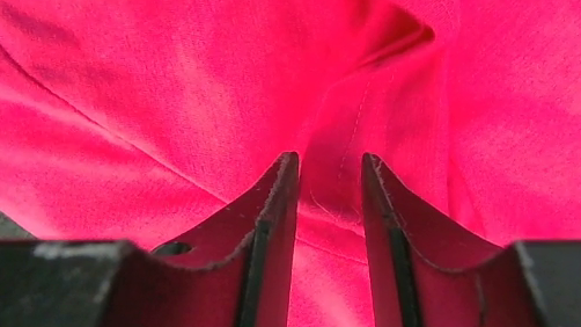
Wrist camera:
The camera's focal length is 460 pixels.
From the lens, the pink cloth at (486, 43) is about 16.1 centimeters away.
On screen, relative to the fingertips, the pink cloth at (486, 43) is higher.
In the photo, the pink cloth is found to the right of the gripper.
